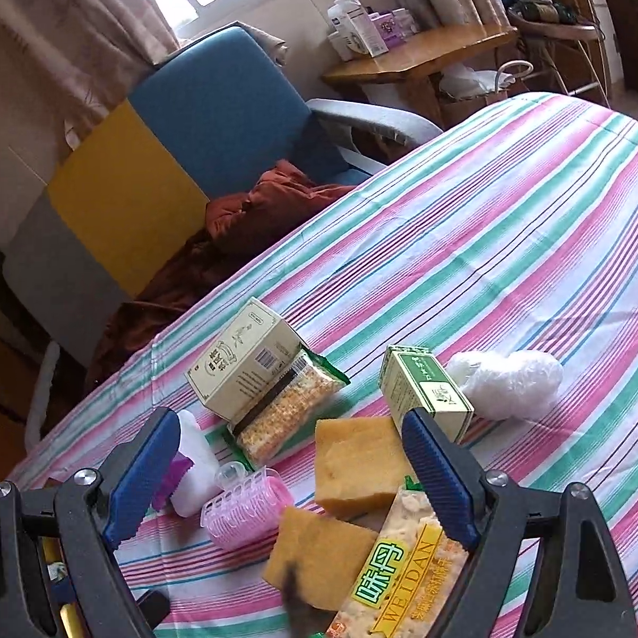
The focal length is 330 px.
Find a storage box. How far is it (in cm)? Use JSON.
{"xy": [257, 344], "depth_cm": 26.1}
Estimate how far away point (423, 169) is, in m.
0.356
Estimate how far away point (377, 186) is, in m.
0.383
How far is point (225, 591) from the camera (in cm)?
18.6
